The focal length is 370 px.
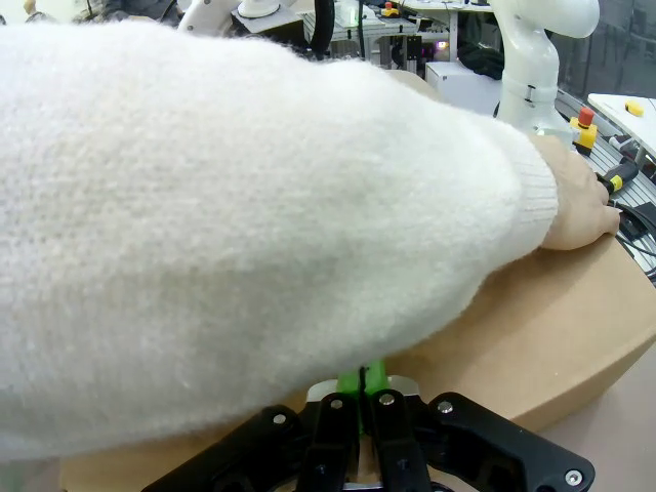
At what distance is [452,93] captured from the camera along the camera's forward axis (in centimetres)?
178.5

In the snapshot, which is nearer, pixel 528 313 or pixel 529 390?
pixel 529 390

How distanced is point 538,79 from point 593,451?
0.610 metres

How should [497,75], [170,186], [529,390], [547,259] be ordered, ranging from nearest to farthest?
1. [170,186]
2. [529,390]
3. [547,259]
4. [497,75]

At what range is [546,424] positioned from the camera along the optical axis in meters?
0.199

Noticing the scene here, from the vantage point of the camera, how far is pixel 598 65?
7.607 ft

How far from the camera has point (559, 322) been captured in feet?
0.544

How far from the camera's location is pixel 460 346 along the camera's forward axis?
16.7 cm

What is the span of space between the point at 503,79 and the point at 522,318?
2.041 ft

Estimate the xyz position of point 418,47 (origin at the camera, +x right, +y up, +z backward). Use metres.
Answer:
(0.539, 1.188, -1.907)

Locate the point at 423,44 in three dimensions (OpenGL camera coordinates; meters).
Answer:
(0.608, 1.288, -2.023)

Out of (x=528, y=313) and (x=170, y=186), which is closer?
(x=170, y=186)

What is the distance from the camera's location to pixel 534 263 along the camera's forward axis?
0.640 feet

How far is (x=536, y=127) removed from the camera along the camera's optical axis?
23.90 inches

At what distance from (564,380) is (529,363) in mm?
21

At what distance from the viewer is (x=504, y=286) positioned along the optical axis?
0.614ft

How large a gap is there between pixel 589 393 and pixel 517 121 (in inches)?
23.37

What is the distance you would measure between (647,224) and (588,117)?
0.308 metres

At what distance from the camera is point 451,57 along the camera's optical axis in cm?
195.4

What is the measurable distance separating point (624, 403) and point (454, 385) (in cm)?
20.2

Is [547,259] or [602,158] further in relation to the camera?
[602,158]

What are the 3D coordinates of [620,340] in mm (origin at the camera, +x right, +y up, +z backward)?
(158, -48, -150)

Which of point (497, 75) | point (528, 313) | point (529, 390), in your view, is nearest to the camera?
point (529, 390)
